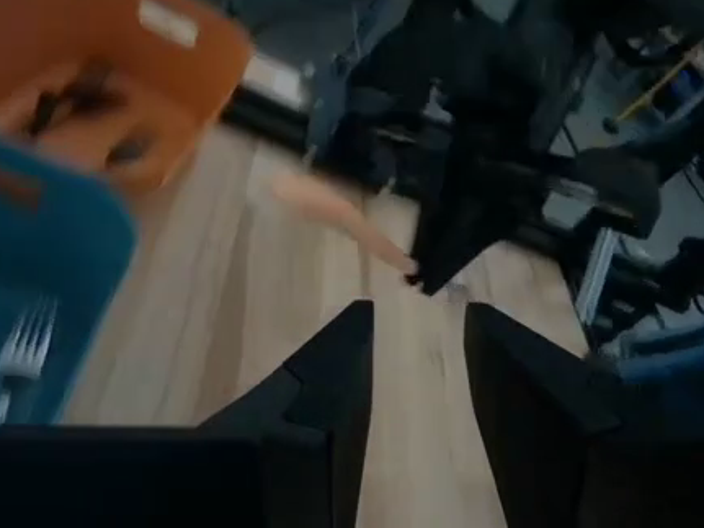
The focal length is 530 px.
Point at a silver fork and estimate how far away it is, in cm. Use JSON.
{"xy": [23, 353], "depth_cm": 33.7}
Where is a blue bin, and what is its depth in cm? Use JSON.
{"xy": [15, 228], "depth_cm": 33.7}
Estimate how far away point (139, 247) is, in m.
0.447
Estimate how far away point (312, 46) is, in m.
2.622
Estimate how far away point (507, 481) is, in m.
0.083
